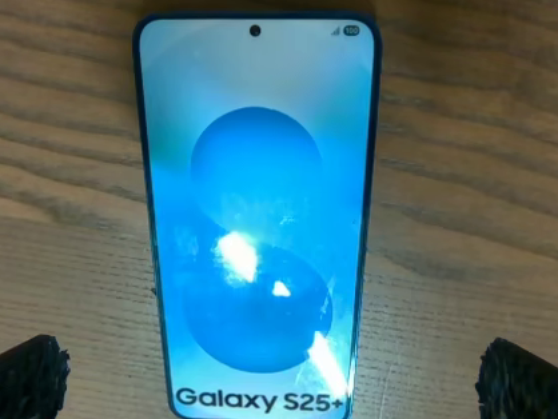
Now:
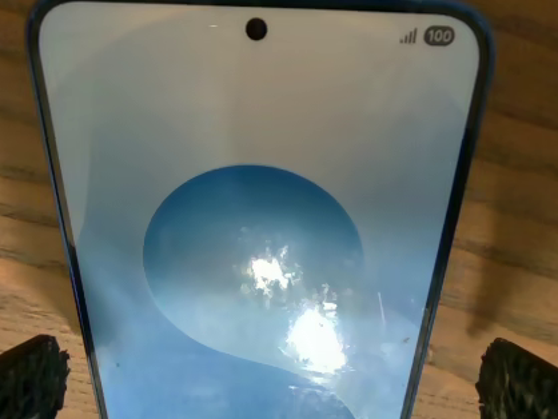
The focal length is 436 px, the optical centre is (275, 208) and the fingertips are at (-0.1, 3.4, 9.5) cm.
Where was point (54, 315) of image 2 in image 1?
[115, 226]
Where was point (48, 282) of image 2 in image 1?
[113, 202]
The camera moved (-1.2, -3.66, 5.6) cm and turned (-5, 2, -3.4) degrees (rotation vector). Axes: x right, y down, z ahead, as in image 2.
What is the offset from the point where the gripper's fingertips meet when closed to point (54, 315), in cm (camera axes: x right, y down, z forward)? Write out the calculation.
In image 1: (115, 226)
Lens distortion: small
Corrected for the turn = (115, 226) rotated by (5, -2, 3.4) degrees = (98, 178)
Parallax in y = 178 − 315 = -137 px
Pixels from centre = 178 − 208 = -30 px
Depth = (focal length × move down − pixels from centre × move ahead) / parallax = (436 × (-3.66) − (-30) × 5.6) / (-137) = (-1595.76 − (-168)) / (-137) = -1427.76 / (-137) = 10.4 cm
Right of the camera = (x − centre x) × depth / focal length = (54 − 275) × 10.4 / 436 = -5.3 cm
Down from the camera = (y − centre y) × depth / focal length = (315 − 208) × 10.4 / 436 = 2.6 cm
Offset = (right, down, depth) − fingertips = (-5.3, 2.6, 10.4) − (-0.1, 3.4, 9.5) = (-5.2, -0.8, 0.9) cm
Between the fingers? no
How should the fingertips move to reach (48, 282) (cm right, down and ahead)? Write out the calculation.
In image 1: (113, 202)
Lens distortion: small
Corrected for the turn = (113, 202) rotated by (5, -2, 3.4) degrees = (96, 153)
Parallax in y = 153 − 282 = -129 px
Pixels from centre = 153 − 208 = -55 px
Depth = (focal length × move down − pixels from centre × move ahead) / parallax = (436 × (-3.66) − (-55) × 5.6) / (-129) = (-1595.76 − (-308)) / (-129) = -1287.76 / (-129) = 10.0 cm
Right of the camera = (x − centre x) × depth / focal length = (48 − 275) × 10.0 / 436 = -5.2 cm
Down from the camera = (y − centre y) × depth / focal length = (282 − 208) × 10.0 / 436 = 1.7 cm
Offset = (right, down, depth) − fingertips = (-5.2, 1.7, 10.0) − (-0.1, 3.4, 9.5) = (-5.1, -1.7, 0.5) cm
Between the fingers? no
